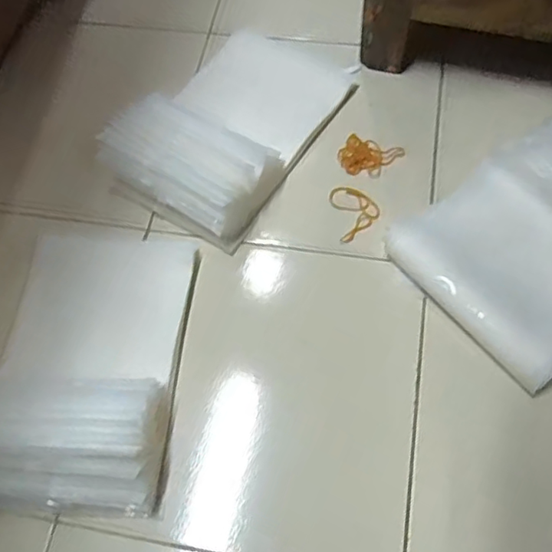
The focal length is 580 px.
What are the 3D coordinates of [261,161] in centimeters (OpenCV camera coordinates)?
(-1.5, -11.8, 59.7)

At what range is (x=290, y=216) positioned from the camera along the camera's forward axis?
61.9 cm

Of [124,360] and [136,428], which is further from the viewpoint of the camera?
[124,360]

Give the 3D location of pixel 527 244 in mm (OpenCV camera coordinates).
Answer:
(247, -31, 566)

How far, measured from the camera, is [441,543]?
48.5cm

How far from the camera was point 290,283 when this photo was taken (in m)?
0.601

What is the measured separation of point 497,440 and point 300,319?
0.215 m

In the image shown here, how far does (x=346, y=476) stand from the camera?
534mm

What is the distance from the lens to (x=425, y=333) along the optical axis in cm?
55.1

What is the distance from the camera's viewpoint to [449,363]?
0.540 meters

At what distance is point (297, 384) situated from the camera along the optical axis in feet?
1.891

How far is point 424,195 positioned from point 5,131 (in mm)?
516

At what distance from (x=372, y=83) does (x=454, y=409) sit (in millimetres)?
395

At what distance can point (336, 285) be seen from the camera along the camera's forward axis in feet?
1.973

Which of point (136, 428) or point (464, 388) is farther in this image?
point (464, 388)

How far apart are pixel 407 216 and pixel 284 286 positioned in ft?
0.493

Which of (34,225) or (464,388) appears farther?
(34,225)

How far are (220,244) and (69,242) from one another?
0.554 feet

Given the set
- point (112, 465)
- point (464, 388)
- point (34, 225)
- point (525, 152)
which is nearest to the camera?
point (112, 465)

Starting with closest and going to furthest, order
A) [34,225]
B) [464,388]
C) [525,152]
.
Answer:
1. [464,388]
2. [525,152]
3. [34,225]

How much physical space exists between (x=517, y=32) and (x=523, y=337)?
1.058 ft

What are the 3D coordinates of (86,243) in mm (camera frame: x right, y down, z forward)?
(-207, -36, 630)

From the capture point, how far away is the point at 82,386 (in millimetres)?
515
